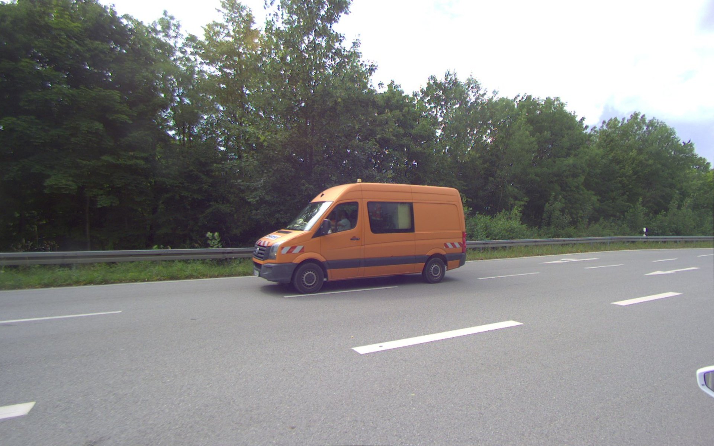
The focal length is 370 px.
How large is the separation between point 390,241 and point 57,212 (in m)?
15.8

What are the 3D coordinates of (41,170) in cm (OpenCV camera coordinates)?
(-1214, -202, 1395)

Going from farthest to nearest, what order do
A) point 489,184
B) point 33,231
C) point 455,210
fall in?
1. point 489,184
2. point 33,231
3. point 455,210

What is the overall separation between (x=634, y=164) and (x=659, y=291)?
32.9m

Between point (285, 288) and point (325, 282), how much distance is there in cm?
103

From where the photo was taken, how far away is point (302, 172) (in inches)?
569

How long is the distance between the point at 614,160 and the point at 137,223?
41613 millimetres

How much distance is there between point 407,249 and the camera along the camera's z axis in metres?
9.57

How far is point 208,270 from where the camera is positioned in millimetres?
10759

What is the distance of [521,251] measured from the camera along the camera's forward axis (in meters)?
18.5

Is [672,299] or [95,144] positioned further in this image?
[95,144]

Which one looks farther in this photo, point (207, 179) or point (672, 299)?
point (207, 179)

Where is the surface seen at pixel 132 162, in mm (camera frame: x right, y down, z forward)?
(-9224, -2453, 14852)

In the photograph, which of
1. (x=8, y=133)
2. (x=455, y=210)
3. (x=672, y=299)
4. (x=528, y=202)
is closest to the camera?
(x=672, y=299)

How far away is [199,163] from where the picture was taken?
1793 cm

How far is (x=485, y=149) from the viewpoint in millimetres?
35763

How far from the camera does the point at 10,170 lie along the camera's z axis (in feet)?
43.3

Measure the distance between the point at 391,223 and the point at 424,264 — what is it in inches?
60.1

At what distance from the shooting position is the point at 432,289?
8646mm

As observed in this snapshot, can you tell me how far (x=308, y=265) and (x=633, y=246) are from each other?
23.3 m

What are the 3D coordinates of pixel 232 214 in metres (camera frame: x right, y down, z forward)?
(-7.56, -0.66, 21.87)

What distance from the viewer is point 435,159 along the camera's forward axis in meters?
24.9
